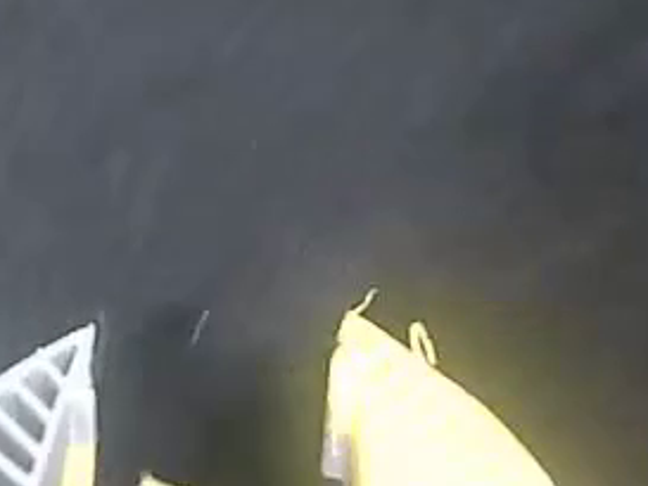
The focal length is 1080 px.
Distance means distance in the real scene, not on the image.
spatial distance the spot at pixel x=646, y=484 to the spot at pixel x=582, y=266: 3.4 cm
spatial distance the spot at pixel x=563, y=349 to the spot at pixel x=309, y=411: 3.6 cm
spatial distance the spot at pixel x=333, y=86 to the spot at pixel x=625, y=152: 4.1 cm
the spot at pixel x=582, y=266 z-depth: 15.1 cm
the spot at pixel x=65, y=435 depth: 10.9 cm
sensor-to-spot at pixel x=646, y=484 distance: 16.0 cm
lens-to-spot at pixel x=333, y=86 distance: 13.9 cm
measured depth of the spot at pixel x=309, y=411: 14.8 cm
